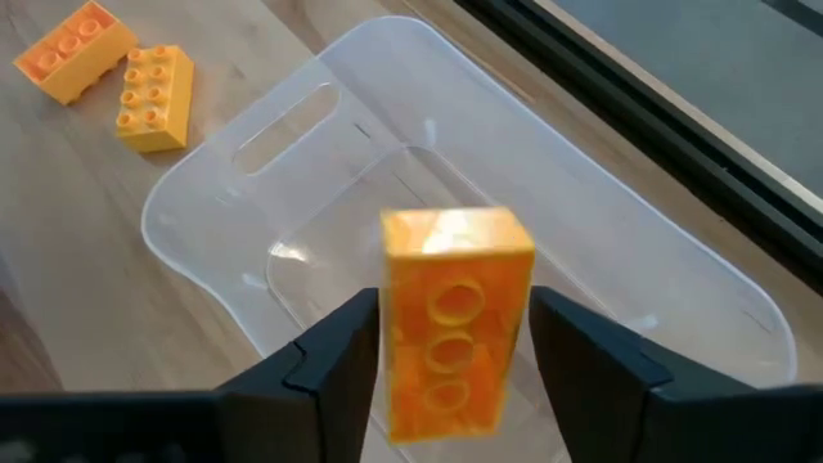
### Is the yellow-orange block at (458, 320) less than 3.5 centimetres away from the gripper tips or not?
yes

